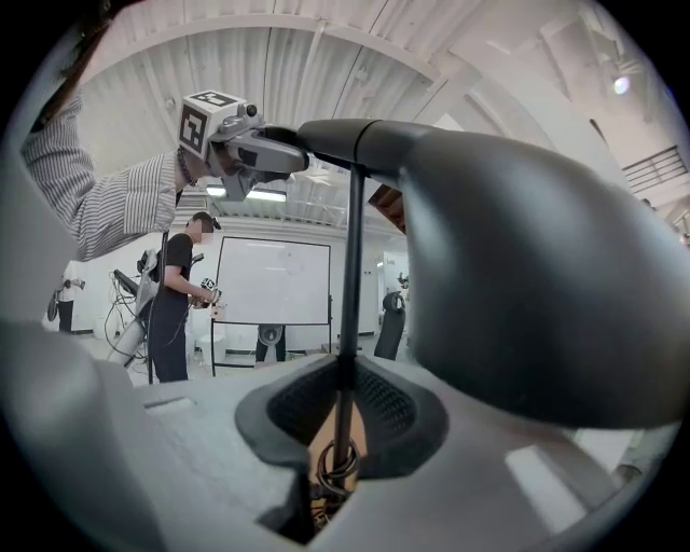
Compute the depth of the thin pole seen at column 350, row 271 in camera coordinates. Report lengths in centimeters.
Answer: 10.6cm.
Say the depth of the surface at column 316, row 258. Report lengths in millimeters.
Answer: 1847mm.
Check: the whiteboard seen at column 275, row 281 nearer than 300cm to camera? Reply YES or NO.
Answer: YES.
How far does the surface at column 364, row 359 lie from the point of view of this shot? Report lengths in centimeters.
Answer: 10.0cm.
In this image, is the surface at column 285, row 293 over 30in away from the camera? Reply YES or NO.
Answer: YES.
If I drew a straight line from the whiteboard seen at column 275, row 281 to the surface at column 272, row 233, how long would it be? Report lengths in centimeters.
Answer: 209.2cm.
